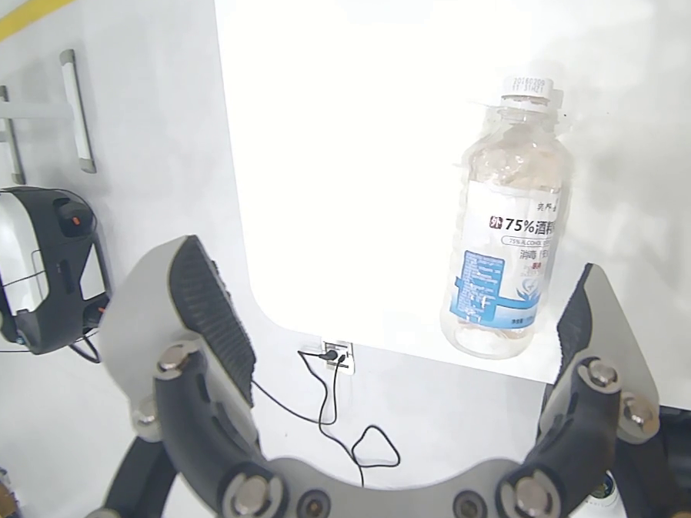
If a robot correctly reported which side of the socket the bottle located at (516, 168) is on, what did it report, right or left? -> Right
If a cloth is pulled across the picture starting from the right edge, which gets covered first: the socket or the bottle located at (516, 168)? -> The bottle
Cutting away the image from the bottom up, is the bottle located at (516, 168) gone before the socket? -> No
